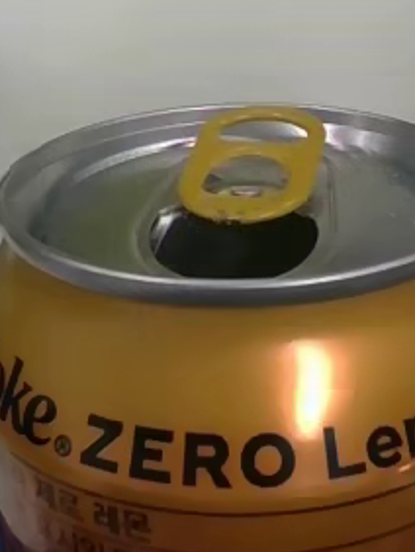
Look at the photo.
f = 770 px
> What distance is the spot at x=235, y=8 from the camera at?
roughly 44.8 centimeters
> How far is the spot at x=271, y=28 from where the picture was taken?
roughly 44.8 centimeters
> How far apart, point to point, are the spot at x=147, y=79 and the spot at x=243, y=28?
roughly 6.6 centimeters
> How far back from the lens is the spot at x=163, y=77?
roughly 43.9 centimeters
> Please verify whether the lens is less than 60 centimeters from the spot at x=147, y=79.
yep
